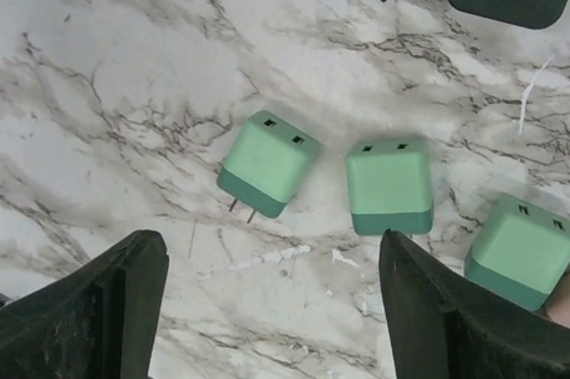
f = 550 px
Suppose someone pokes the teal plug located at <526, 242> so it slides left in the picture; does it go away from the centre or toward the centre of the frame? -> Toward the centre
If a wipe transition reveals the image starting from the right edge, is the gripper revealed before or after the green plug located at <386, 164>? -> After
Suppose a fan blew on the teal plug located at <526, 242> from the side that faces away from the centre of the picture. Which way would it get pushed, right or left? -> Left
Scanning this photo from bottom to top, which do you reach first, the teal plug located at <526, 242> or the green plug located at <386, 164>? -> The teal plug
